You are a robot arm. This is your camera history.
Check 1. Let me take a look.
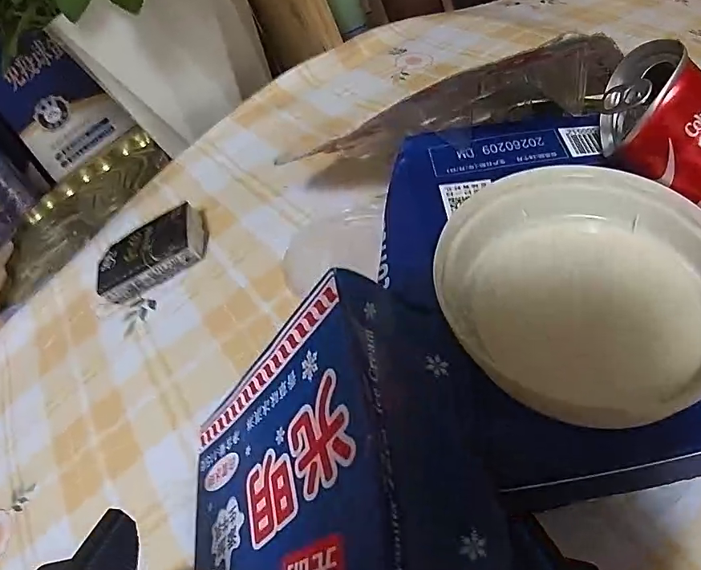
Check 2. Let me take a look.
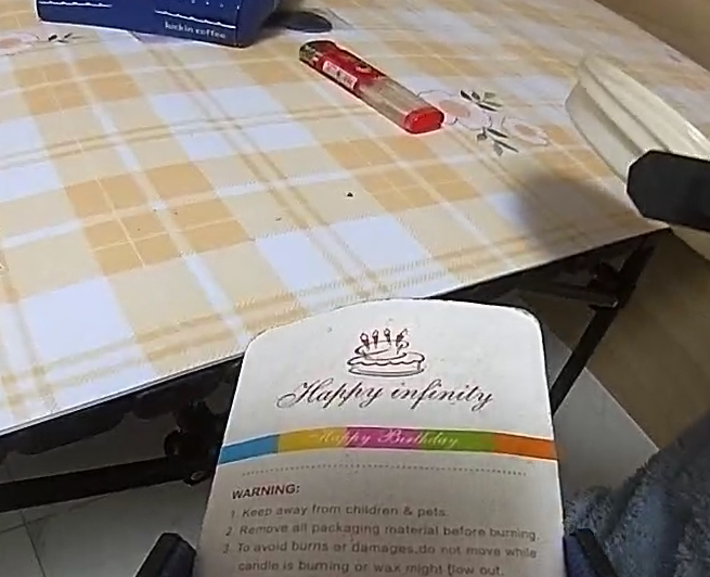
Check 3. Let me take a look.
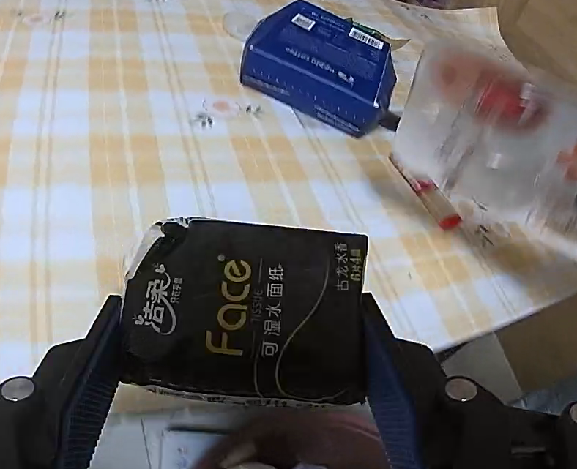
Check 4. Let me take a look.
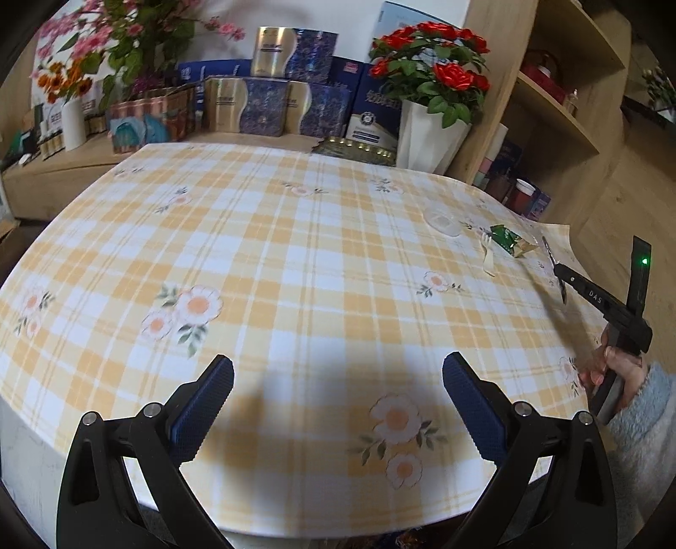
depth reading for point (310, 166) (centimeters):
42.8
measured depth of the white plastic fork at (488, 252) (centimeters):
36.3
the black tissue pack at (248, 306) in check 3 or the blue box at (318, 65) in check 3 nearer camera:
black tissue pack
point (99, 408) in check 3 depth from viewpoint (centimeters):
8.8
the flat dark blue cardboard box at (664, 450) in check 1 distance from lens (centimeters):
9.7
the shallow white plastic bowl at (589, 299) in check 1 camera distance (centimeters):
12.1
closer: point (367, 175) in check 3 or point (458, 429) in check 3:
point (458, 429) in check 3
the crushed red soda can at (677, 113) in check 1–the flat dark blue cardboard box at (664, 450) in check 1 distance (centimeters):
10.1
